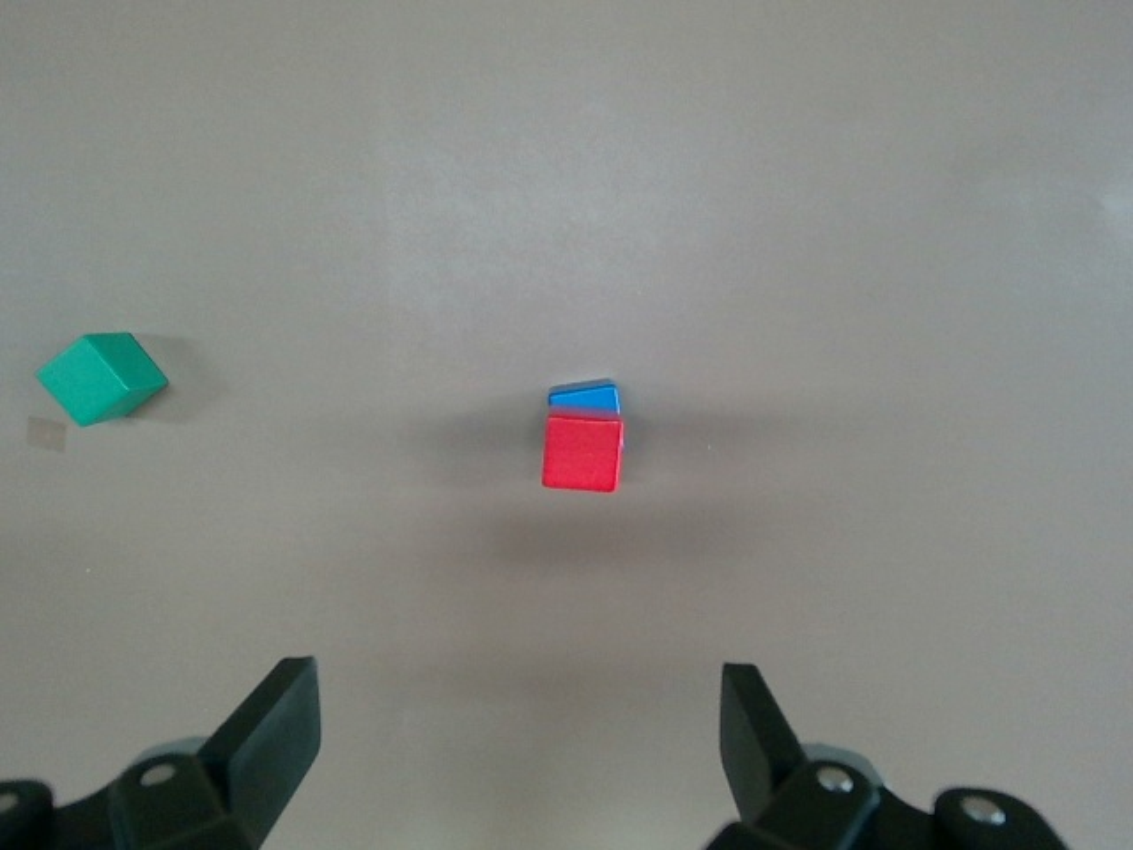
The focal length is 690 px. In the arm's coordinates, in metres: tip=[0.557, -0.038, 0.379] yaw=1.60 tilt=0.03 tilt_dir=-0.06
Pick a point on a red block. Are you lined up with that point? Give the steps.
Red block: pixel (585, 438)
Going straight down, the gripper lands at: (551, 454)
Error right in the picture: about 0.022 m
Error up in the picture: about 0.010 m
Picture right, in the arm's axes = (cos(yaw), sin(yaw)) = (cos(1.60), sin(1.60)) = (-0.029, 1.000)
Picture up, in the arm's axes = (-sin(yaw), cos(yaw)) = (-1.000, -0.029)
Move = error right * picture right + error up * picture up = 0.022 * (-0.029, 1.000) + 0.010 * (-1.000, -0.029) = (-0.011, 0.022) m
Goal = tip + move = (0.557, -0.038) + (-0.011, 0.022) = (0.546, -0.016) m
Distance to move = sqrt((-0.011)^2 + 0.022^2) = 0.025 m
Lined up (within 0.02 m)? 0.025 >= 0.02, so no
